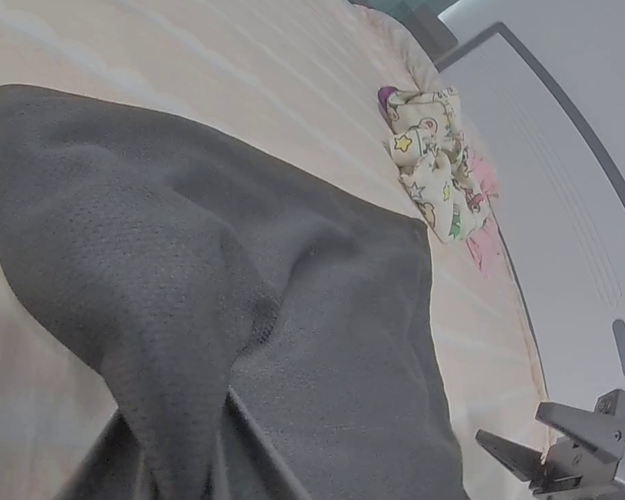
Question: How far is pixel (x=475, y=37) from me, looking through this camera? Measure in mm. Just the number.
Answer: 1412

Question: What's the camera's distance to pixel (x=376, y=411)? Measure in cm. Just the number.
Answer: 19.1

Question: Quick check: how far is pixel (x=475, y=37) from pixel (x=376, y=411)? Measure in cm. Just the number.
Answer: 172.1

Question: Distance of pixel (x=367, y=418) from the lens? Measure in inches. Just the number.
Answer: 7.2

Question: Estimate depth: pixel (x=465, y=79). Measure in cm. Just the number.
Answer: 139.4

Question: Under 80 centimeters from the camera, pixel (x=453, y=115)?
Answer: yes

